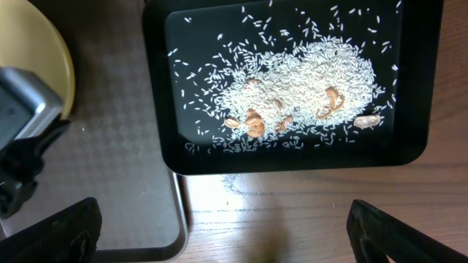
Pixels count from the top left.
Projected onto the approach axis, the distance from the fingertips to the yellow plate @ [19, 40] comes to 23.3 centimeters.
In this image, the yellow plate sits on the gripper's left.
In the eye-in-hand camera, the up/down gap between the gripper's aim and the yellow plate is 4.4 centimeters up.
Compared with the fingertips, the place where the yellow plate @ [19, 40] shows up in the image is higher.
